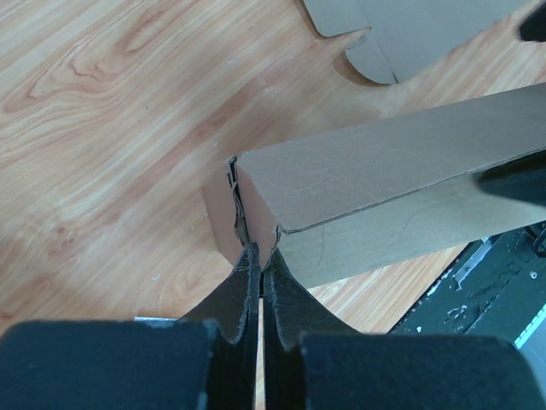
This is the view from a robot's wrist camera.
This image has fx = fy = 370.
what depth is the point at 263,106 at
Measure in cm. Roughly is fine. 34
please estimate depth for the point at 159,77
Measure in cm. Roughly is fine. 31
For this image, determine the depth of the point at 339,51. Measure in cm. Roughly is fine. 36
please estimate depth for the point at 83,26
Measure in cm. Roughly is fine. 30
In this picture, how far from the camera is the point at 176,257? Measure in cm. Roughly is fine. 32
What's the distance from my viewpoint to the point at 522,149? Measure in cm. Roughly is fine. 14
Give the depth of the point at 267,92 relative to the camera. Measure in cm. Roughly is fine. 34
